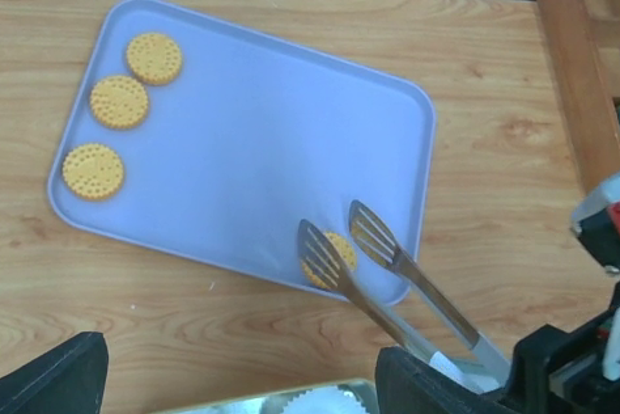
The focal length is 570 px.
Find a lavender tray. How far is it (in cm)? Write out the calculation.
Location: (253, 131)
Edge pixels: (75, 100), (422, 211)
Apparent size = sqrt((422 - 75)^2 + (211 - 100)^2) = 364 px
Physical size ≈ 31.5 cm
Distance = focal length * physical size / apparent size = 570 * 31.5 / 364 = 49.3 cm
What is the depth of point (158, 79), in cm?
48.0
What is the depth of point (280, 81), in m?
0.51
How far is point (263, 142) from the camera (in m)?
0.49
